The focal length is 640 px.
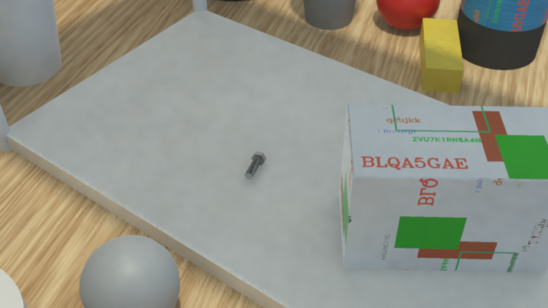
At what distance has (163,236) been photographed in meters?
0.422

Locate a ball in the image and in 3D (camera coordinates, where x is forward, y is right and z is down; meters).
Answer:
[129,275], at (0.345, -0.077, 0.065)

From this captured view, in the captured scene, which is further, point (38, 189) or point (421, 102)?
point (421, 102)

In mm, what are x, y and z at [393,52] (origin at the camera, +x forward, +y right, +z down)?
(598, 111, -95)

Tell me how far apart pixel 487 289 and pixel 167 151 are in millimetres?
241

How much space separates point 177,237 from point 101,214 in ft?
0.225

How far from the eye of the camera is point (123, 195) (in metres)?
0.444

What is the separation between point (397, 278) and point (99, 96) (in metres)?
0.285

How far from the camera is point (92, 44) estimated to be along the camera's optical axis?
2.008ft

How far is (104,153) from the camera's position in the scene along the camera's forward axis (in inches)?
18.74

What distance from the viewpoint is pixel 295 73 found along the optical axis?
0.550 m

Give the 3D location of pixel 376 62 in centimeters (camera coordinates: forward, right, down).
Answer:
(58.7, 9.3, -8.4)

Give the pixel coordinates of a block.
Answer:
(440, 55)

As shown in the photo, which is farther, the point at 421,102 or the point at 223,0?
the point at 223,0

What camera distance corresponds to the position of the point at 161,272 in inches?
13.97

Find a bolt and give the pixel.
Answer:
[255,164]

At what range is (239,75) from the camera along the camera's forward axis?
54.8 centimetres

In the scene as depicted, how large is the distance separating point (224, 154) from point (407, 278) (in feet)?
0.534

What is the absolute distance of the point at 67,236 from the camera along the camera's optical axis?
435 mm

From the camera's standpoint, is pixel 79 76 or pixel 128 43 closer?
pixel 79 76
